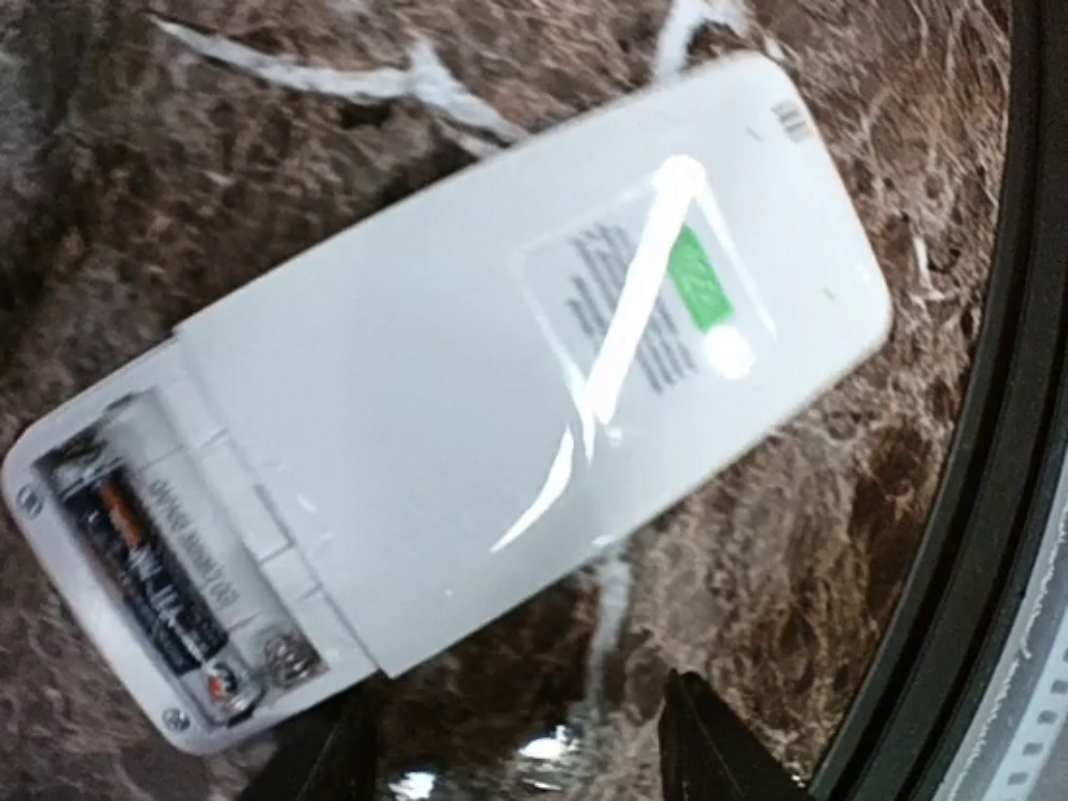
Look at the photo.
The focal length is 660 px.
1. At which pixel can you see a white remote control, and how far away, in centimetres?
[481, 375], 8.5 centimetres
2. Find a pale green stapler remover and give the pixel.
I can't find the pale green stapler remover in this picture.
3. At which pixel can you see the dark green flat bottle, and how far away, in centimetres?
No dark green flat bottle in view, so I can't say.
